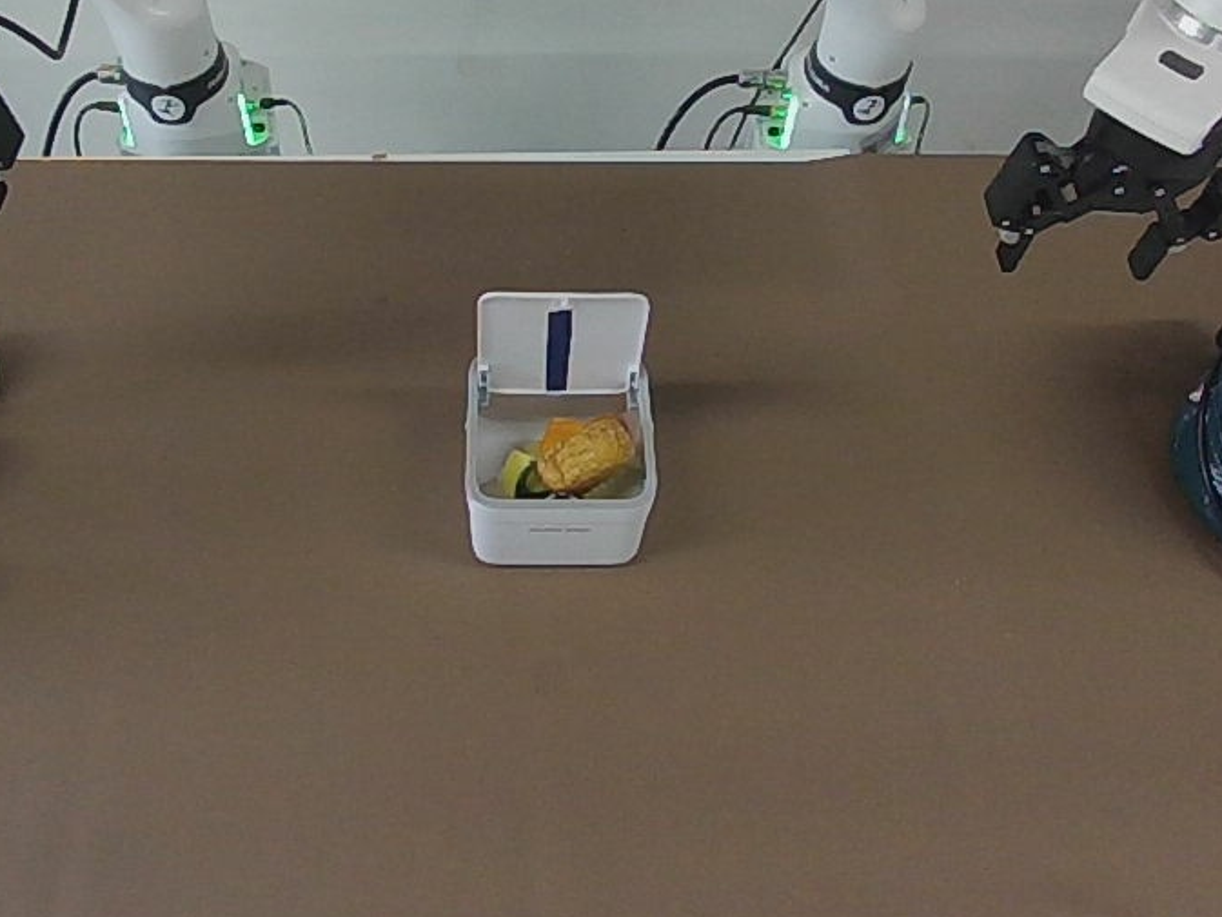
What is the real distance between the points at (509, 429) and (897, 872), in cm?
47.3
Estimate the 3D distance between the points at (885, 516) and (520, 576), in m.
0.330
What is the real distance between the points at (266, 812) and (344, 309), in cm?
48.2
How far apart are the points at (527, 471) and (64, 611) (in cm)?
40.1
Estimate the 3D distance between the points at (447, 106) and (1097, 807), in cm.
153.0
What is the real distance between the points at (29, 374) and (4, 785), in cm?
38.5
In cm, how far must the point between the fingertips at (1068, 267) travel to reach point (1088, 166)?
10.6
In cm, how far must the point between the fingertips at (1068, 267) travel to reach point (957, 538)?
30.7
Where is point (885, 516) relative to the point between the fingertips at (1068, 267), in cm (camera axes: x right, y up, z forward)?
-5.1, -19.9, 23.3
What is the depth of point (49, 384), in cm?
105.0
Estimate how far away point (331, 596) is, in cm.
93.2
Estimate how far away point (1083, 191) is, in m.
0.685
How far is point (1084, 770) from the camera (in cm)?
86.1
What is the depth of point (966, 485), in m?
1.004
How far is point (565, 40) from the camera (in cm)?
190.8
